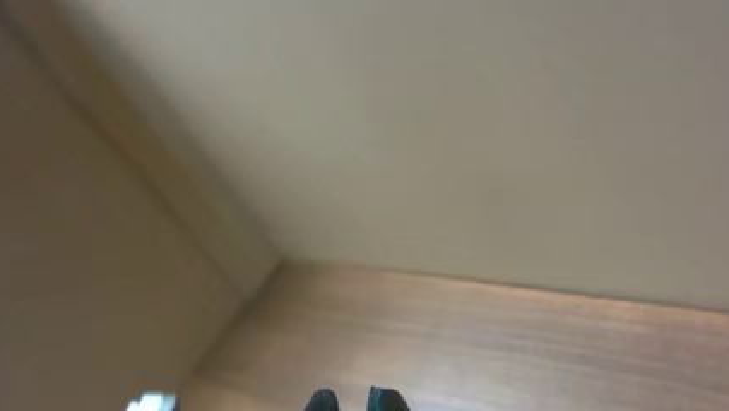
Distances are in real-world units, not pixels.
The point at (519, 173) and the point at (582, 252) sit about 12.9 cm from each other.
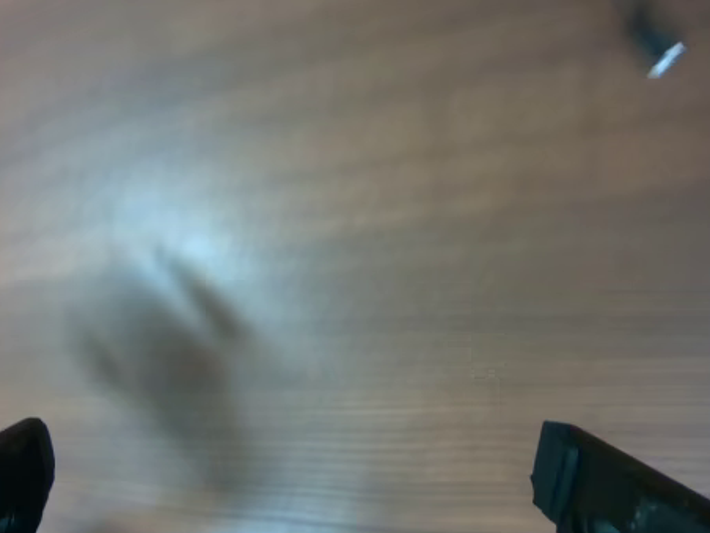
The point at (123, 96) and the point at (272, 52) sit about 17.3 cm from each other.
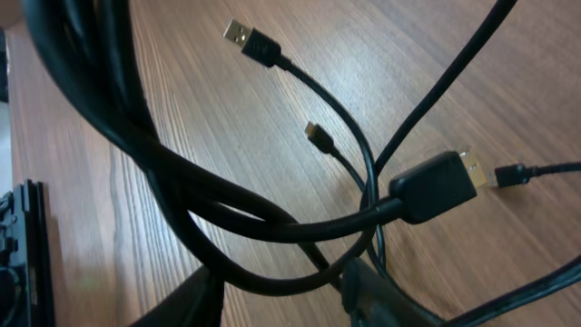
The point at (163, 275) and the point at (487, 255) sit about 29.5 cm from each other.
